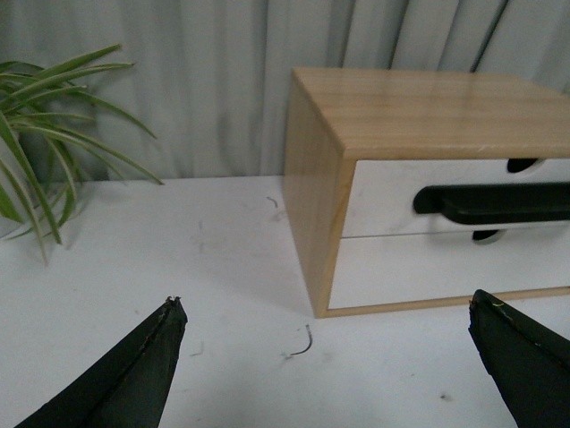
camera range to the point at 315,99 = 0.37 m.
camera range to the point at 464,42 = 0.54 m.
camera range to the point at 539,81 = 0.60 m.
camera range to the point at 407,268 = 0.37 m.
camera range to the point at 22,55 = 0.46 m.
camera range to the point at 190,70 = 0.51 m.
